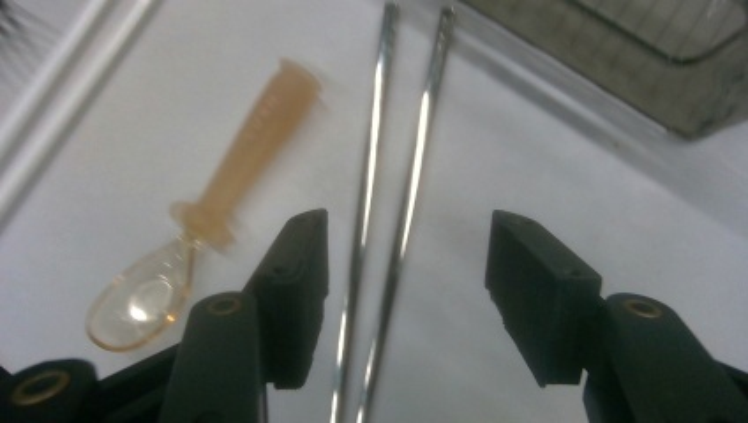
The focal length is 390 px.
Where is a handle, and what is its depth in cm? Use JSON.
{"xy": [290, 94], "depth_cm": 15.2}
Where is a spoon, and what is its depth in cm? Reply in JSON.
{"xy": [133, 311], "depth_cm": 15.4}
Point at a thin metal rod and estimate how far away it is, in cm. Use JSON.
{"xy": [440, 50], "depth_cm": 17.4}
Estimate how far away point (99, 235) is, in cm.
16.0
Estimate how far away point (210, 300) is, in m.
0.069
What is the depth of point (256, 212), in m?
0.162
